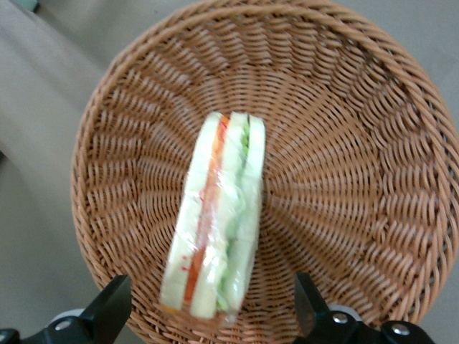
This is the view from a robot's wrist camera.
<question>Please provide the camera-relative position of the sandwich as an (x, y, z) triple in millimeters, using the convention x forward, y left, z up.</question>
<answer>(149, 14, -55)</answer>
